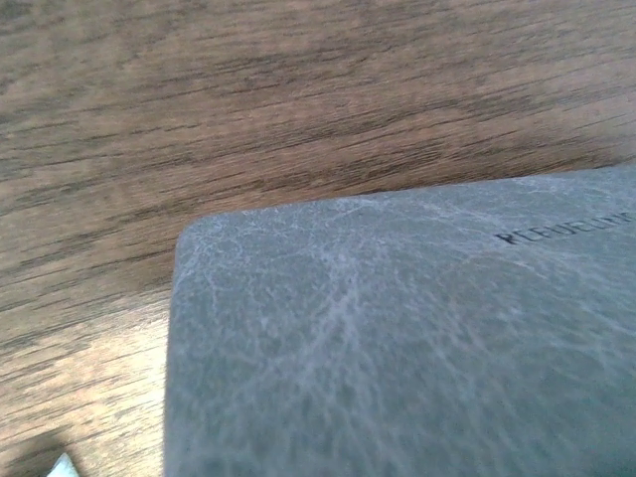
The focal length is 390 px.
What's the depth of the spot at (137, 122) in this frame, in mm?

about 87 millimeters

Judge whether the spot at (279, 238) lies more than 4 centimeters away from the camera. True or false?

true

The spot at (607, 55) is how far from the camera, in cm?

about 11.4 centimeters

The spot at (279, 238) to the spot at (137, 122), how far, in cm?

about 5.0 centimeters

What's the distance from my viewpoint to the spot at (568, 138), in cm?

about 12.0 centimeters

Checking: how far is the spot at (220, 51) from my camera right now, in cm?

about 8.6 centimeters

